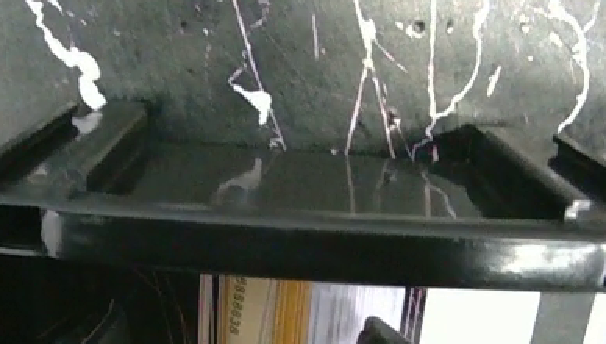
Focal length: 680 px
1. depth from camera for the spot at pixel x=483, y=319
Answer in inches.
Roughly 6 in
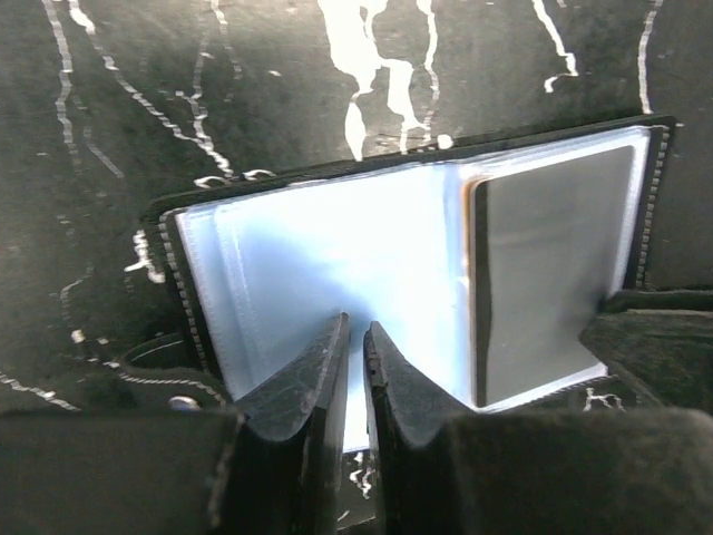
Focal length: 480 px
2. depth from camera for the spot at pixel x=156, y=389
Answer in inches.
Roughly 5 in
